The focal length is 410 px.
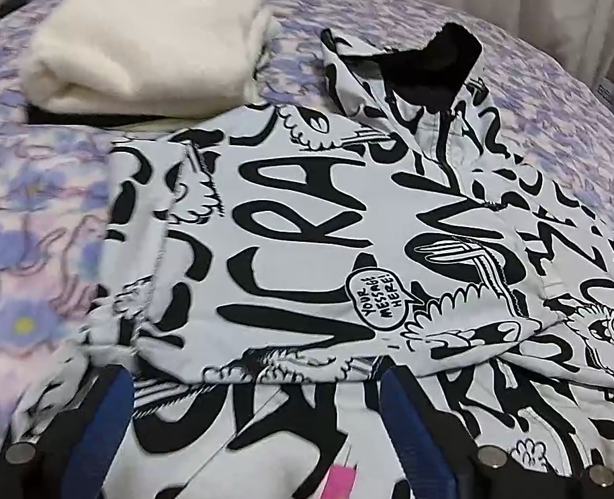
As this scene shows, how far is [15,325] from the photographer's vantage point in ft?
0.725

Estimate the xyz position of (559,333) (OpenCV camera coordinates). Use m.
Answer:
(0.214, 0.066, 0.296)

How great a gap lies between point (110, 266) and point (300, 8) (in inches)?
29.03

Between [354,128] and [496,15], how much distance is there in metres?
1.231

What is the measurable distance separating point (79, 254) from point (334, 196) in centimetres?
21.2

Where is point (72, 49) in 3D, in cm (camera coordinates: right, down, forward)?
(-24.7, -22.4, 36.1)

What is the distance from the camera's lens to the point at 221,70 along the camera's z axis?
1.249 ft

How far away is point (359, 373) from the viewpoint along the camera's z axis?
0.796ft

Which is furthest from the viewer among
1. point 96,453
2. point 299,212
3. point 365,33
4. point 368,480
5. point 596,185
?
point 365,33

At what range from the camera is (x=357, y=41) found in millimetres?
514

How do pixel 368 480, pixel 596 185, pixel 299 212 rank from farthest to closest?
1. pixel 596 185
2. pixel 299 212
3. pixel 368 480

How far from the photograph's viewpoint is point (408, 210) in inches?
14.03

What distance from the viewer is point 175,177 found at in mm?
331

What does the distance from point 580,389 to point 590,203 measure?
1.162 feet

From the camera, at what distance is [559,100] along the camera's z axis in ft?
2.534

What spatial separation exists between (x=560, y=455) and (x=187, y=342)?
0.252m

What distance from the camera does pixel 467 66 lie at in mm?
524

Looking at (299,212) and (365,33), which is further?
(365,33)

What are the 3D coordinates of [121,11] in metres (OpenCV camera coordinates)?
(-0.211, -0.291, 0.403)

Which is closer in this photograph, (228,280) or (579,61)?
(228,280)

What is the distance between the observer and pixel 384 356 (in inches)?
9.87

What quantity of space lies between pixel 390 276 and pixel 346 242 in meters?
0.046

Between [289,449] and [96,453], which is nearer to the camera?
[96,453]
